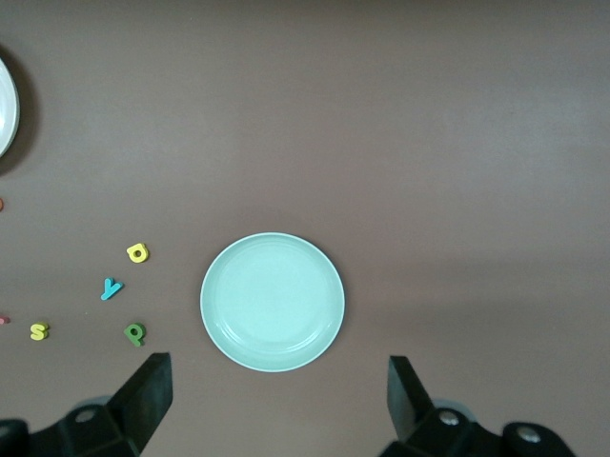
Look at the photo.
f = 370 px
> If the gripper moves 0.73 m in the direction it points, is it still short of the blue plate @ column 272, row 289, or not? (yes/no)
no
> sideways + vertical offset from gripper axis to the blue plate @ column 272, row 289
Go 0.036 m left and 0.067 m down.
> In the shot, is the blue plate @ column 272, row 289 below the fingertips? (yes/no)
No.
